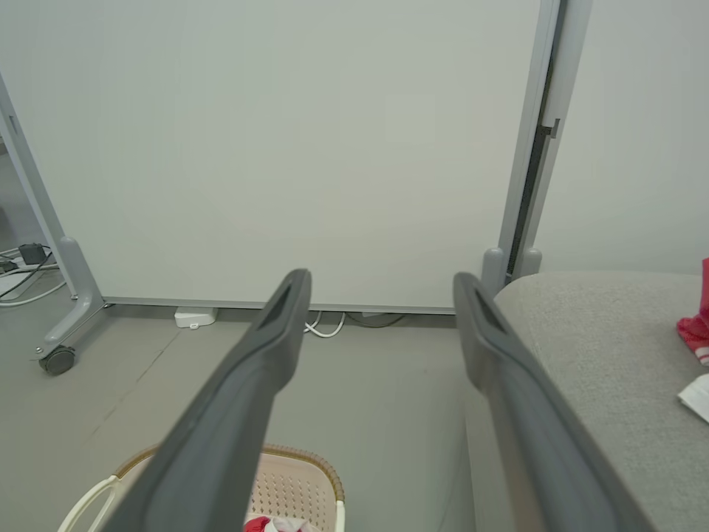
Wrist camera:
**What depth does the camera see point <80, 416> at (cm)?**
72.7 cm

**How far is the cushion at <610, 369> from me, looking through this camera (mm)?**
306 mm

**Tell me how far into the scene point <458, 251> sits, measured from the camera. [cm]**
76.2 cm

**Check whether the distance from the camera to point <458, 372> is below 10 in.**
nope

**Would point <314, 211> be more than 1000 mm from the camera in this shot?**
nope

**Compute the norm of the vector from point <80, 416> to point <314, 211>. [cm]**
60.5 cm

